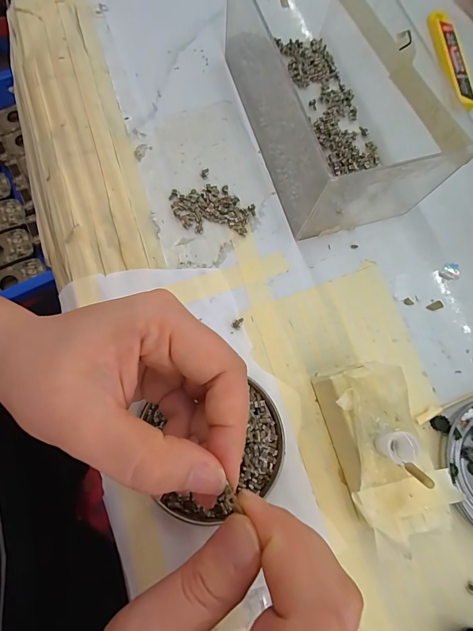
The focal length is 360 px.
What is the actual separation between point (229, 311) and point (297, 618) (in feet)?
0.500

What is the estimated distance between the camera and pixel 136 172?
0.246 m

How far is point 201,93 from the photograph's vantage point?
0.881 ft

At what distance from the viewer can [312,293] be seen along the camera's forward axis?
236mm

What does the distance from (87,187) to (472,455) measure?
11.40 inches

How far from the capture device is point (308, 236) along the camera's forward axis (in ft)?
0.796

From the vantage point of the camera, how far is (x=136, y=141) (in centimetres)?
25.3

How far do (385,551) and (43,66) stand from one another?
379 mm

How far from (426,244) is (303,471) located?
17.3 cm

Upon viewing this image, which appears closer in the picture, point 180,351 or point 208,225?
point 180,351

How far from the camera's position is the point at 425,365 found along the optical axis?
0.764ft

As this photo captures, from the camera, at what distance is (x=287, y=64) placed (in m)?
0.281

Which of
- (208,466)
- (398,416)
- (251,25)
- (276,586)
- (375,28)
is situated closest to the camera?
(276,586)

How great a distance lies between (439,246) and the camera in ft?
0.840

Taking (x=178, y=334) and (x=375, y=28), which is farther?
(x=375, y=28)

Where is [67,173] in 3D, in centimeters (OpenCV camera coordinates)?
(-11.7, -9.8, 23.3)

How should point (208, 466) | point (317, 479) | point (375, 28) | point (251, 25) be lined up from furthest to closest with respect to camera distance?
point (251, 25) > point (375, 28) > point (317, 479) > point (208, 466)

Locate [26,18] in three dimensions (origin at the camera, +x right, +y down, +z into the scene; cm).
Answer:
(-17.4, -24.6, 27.1)

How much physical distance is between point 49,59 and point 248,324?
10.03 inches

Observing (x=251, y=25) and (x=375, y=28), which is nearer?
(x=375, y=28)

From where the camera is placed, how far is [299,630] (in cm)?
9.9

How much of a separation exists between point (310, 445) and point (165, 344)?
0.393 ft

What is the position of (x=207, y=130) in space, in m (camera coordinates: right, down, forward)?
(-0.022, -0.139, 0.259)
